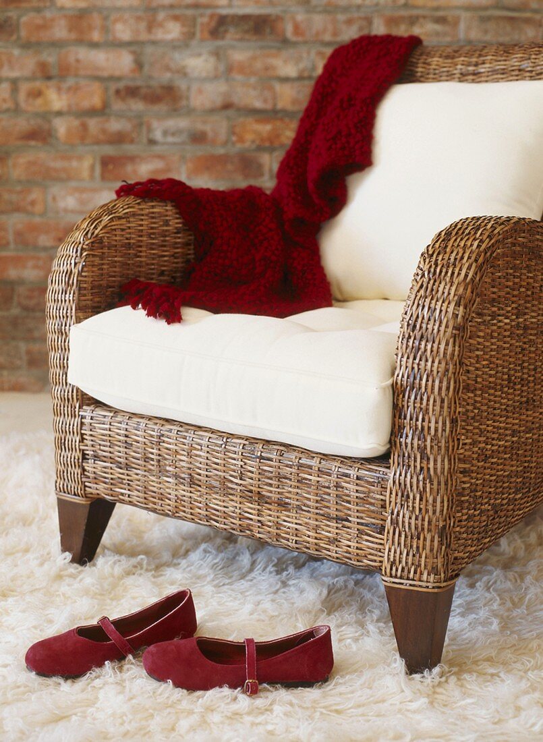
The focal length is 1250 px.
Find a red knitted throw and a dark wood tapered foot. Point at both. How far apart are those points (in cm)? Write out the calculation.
Red knitted throw: at (285, 217), depth ≈ 230.6 cm
Dark wood tapered foot: at (419, 624), depth ≈ 174.3 cm
Gap in the image plane ≈ 66.1 cm
Depth gap = 230.6 - 174.3 = 56.3 cm
Total distance = sqrt(gap in the image plane^2 + depth gap^2) = sqrt(66.1^2 + 56.3^2) = 86.8 cm
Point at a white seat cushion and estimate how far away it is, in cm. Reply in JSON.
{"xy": [249, 372], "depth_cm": 180.5}
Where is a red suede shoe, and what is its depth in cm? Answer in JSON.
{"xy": [243, 662], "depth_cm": 175.6}
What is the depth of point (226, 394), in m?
1.83
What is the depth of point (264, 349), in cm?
181.7
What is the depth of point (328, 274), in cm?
232.3
